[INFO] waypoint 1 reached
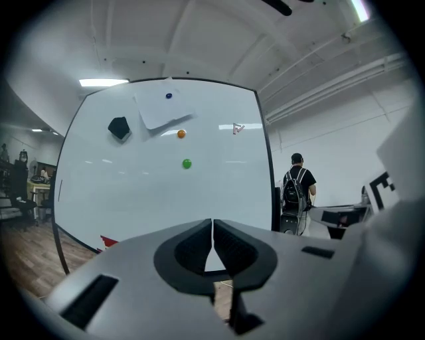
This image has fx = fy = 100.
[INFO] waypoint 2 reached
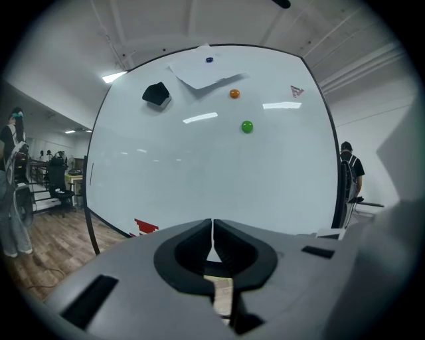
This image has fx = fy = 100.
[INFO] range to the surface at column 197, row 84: 0.253 m
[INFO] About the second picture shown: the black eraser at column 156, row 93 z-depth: 0.264 m
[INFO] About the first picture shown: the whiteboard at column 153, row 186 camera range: 0.311 m
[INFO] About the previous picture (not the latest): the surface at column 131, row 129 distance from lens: 0.336 m
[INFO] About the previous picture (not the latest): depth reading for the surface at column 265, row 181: 0.379 m
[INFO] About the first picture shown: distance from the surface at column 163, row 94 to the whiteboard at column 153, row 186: 0.433 m
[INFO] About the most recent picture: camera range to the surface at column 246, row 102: 0.256 m
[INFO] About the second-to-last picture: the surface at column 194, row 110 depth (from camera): 0.392 m
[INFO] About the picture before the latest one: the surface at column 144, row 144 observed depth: 0.334 m
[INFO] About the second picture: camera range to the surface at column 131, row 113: 0.321 m
